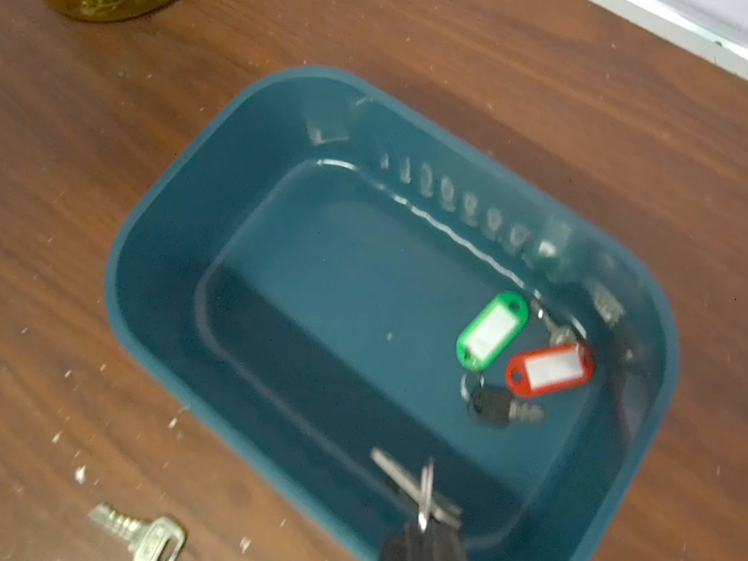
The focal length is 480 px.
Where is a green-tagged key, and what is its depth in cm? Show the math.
Pixel: (493, 330)
Endpoints: (461, 364), (523, 298)
Size in the image = sqrt((523 - 461)^2 + (364 - 298)^2) = 91 px
Physical size ≈ 5.2 cm
Distance = focal length * physical size / size in the image = 480 * 5.2 / 91 = 27.4 cm
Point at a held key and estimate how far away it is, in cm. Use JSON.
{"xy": [422, 498], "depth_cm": 24.2}
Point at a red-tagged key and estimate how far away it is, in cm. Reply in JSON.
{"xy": [550, 370], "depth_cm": 26.6}
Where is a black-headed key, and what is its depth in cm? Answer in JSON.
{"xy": [493, 409], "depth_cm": 26.3}
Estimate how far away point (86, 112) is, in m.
0.345
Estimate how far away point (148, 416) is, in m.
0.274
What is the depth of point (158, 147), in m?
0.333
